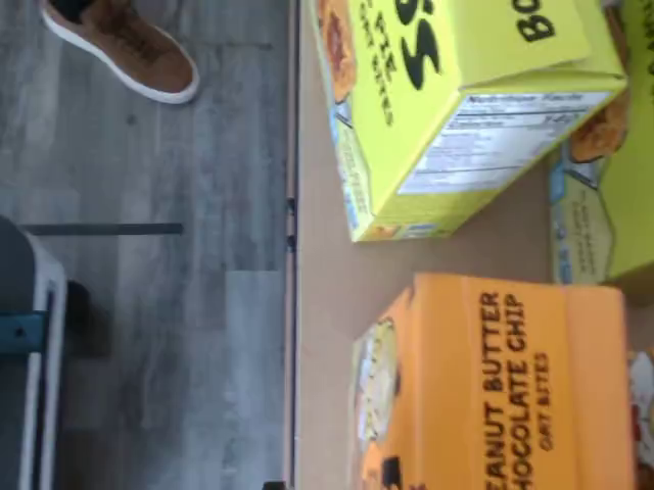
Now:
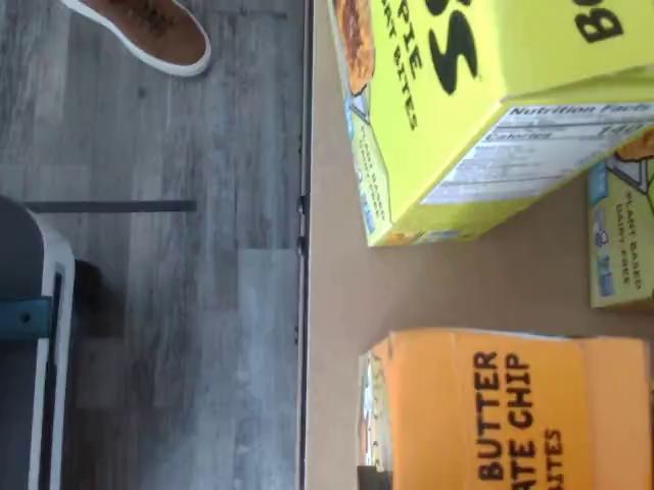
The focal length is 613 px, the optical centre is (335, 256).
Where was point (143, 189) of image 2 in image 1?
[132, 212]
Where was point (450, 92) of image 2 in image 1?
[418, 88]
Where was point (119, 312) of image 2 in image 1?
[106, 334]
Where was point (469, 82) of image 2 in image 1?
[433, 77]
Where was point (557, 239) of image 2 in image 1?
[523, 235]
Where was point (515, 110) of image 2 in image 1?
[470, 98]
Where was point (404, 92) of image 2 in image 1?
[381, 94]
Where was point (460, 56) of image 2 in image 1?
[425, 56]
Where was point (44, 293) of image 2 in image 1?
[37, 309]
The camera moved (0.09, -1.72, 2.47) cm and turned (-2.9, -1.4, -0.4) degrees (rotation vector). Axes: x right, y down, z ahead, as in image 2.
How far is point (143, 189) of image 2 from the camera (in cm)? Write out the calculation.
In image 1: (132, 212)
Lens distortion: small
Without the rotation = (132, 212) rotated by (2.9, 1.4, 0.4) degrees = (148, 180)
Parallax in y = 180 - 189 = -9 px, too small to triangulate
Estimated depth ~ 100.6 cm
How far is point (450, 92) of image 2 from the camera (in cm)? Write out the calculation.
In image 1: (418, 88)
Lens distortion: small
Without the rotation = (418, 88) rotated by (2.9, 1.4, 0.4) degrees = (436, 54)
Parallax in y = 54 - 92 = -38 px
Pixels from centre = 54 - 256 = -202 px
Depth = (focal length * move down - pixels from centre * move ahead) / parallax = (613 * (-1.72) - (-202) * 2.47) / (-38) = (-1054.36 - (-498.94)) / (-38) = -555.42 / (-38) = 14.6 cm
